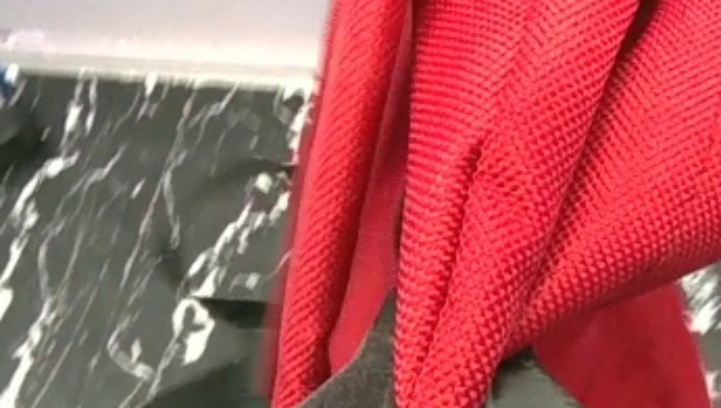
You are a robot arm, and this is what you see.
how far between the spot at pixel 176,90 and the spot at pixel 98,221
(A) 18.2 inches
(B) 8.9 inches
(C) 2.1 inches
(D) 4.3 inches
D
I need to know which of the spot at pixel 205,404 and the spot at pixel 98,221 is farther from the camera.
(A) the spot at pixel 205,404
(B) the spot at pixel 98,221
B
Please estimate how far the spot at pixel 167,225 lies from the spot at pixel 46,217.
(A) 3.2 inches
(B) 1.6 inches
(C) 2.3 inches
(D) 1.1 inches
A
